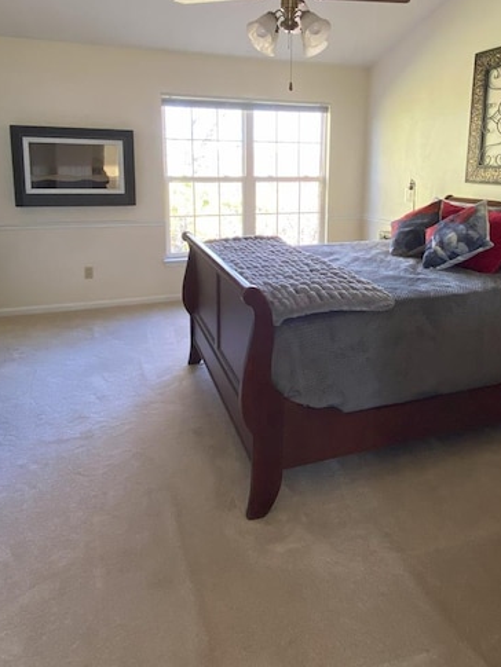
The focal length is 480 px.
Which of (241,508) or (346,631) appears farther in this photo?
(241,508)

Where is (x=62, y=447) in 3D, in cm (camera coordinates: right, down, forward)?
(-92, 52, 260)

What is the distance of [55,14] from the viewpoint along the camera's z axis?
137 inches

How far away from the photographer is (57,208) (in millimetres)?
4353

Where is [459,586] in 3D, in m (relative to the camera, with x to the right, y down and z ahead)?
(0.70, 0.82, 1.77)

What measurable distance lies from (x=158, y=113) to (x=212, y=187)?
890 mm

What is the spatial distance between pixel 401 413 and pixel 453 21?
10.6 ft

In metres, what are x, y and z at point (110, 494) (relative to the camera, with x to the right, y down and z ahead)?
(-0.58, 0.64, 2.26)

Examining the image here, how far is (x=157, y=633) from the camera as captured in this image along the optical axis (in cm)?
166

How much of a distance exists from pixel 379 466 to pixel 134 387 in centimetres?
157

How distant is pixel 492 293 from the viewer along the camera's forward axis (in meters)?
2.27

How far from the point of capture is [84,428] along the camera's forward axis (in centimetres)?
276

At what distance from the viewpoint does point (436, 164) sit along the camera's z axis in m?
3.94

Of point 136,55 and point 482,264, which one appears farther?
point 136,55

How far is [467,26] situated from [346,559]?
147 inches

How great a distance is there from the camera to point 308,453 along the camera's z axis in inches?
84.3

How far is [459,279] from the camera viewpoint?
8.11 ft

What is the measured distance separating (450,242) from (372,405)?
1.22 meters

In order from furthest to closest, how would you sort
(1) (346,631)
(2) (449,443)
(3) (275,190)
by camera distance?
(3) (275,190)
(2) (449,443)
(1) (346,631)

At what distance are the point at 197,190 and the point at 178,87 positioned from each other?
39.5 inches

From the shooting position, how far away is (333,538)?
199 centimetres

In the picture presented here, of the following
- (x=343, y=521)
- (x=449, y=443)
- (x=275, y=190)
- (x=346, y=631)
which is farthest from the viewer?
(x=275, y=190)

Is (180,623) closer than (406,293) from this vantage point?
Yes
